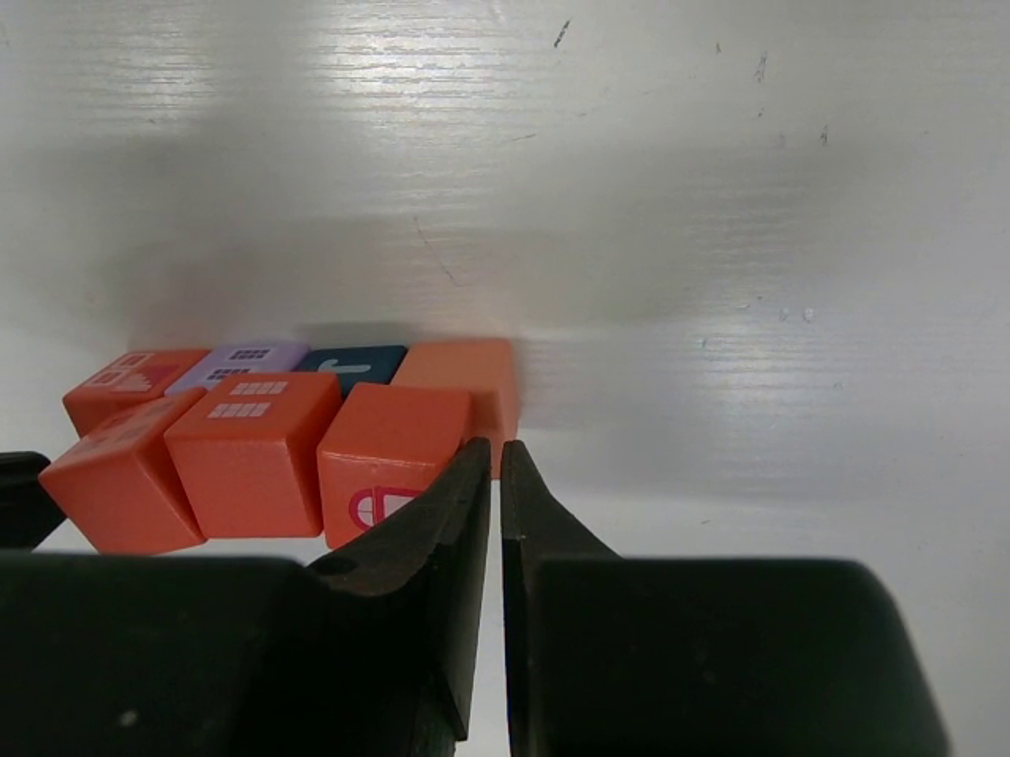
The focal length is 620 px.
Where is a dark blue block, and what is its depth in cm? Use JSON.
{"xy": [355, 363], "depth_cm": 17.2}
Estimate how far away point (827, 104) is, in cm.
14.4
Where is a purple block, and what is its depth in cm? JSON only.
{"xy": [250, 355], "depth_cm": 17.9}
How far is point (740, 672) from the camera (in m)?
0.030
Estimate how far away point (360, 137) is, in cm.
15.7
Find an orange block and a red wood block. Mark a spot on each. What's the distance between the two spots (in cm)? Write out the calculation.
Orange block: at (243, 445), depth ≈ 13.0 cm
Red wood block: at (138, 377), depth ≈ 17.3 cm
Offset across the image ≈ 5.1 cm
Depth offset = 17.3 - 13.0 = 4.3 cm
Straight-line distance = √(offset across the image² + depth offset²) = √(5.1² + 4.3²) = 6.7 cm
